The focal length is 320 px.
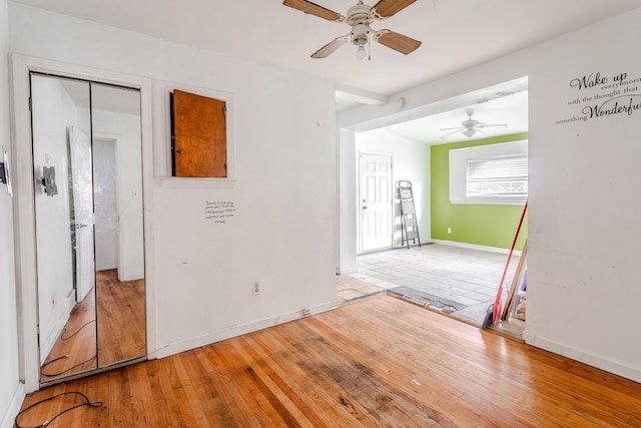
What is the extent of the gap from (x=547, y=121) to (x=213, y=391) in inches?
123

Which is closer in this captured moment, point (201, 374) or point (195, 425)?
point (195, 425)

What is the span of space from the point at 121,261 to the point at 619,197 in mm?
3576

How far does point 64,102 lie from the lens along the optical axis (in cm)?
213

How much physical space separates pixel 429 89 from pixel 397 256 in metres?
3.58

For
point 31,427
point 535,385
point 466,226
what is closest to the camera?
point 31,427

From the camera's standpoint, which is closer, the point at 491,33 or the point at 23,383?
the point at 23,383

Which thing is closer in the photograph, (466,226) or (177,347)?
(177,347)

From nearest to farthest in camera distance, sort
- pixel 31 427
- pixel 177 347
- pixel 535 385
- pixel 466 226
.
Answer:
pixel 31 427 → pixel 535 385 → pixel 177 347 → pixel 466 226

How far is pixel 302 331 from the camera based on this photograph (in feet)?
9.48

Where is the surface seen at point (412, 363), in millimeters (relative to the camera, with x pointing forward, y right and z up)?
(2328, 673, -1096)

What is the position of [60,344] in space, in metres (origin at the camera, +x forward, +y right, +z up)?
(2.23, -1.83, -0.92)

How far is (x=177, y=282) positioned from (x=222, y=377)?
799 mm

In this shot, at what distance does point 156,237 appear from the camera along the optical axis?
2.38 meters

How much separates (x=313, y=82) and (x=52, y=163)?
7.43ft

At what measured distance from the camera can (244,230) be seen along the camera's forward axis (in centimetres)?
280

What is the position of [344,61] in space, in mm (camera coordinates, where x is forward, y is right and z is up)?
(2809, 209, 1349)

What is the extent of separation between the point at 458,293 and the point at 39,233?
4057 millimetres

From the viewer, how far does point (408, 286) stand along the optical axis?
418 cm

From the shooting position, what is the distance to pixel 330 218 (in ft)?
11.1

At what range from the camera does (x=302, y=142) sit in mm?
3143

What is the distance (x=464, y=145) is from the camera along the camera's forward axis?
273 inches

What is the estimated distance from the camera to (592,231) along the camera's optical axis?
2305 millimetres
